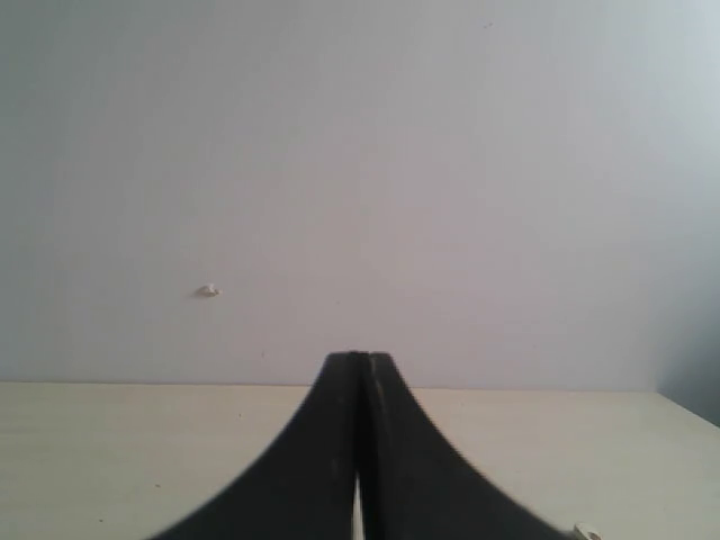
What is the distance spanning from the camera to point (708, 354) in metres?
0.86

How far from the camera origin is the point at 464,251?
72.2cm

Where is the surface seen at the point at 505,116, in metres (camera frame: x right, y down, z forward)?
(0.181, -0.158, 0.680)

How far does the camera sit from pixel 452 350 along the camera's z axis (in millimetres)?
762

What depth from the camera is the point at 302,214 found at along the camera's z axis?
663 millimetres

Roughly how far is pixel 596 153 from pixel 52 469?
70.0cm

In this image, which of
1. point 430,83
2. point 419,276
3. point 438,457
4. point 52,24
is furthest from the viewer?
point 419,276

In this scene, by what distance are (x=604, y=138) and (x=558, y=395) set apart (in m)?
0.36

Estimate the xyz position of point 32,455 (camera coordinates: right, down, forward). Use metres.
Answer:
(-0.302, 0.195, 0.519)

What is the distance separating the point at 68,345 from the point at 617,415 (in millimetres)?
713

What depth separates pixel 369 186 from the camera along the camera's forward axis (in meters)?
0.67

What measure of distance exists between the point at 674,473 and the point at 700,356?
0.28m

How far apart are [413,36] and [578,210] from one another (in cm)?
31.8

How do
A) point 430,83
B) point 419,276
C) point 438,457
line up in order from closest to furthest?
1. point 438,457
2. point 430,83
3. point 419,276

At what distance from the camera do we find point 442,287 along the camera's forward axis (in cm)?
73.1

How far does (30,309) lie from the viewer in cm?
63.1

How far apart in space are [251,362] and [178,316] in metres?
0.11

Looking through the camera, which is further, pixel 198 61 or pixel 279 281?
pixel 279 281

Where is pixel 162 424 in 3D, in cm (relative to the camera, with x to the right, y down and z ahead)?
(-21.2, 19.5, 60.6)

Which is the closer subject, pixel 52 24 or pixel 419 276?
pixel 52 24

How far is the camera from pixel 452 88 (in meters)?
0.66

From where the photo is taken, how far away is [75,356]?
657mm
